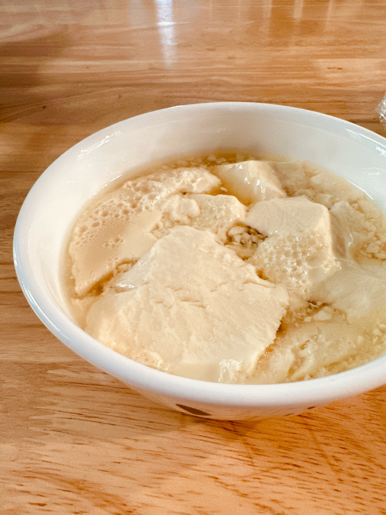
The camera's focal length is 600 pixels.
The segment joining the point at (61, 212) and the soft tofu chunk at (191, 309) has a length of 2.5in.
Measured from the camera, the closer of the point at (289, 232) and the point at (224, 359) is the point at (224, 359).
The camera depth at the soft tofu chunk at (191, 309) is 7.6in.
